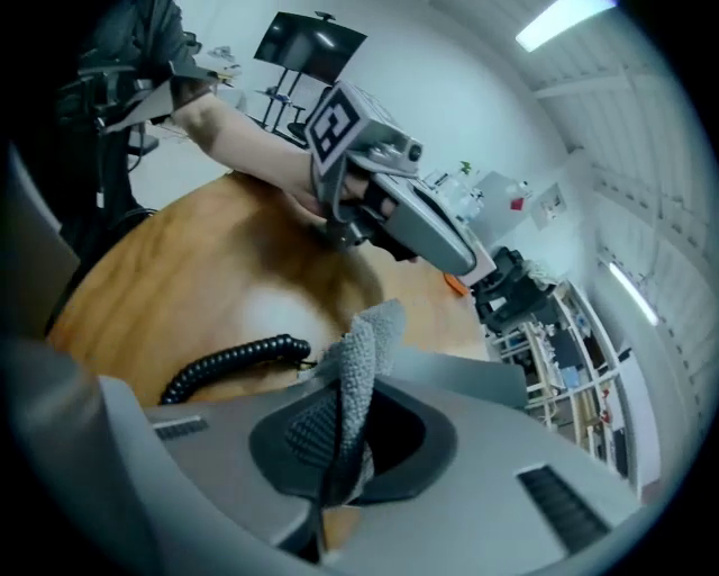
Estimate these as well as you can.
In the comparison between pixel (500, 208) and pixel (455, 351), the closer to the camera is pixel (455, 351).
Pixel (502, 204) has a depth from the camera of 154 centimeters.
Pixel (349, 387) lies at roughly 8 centimeters from the camera.
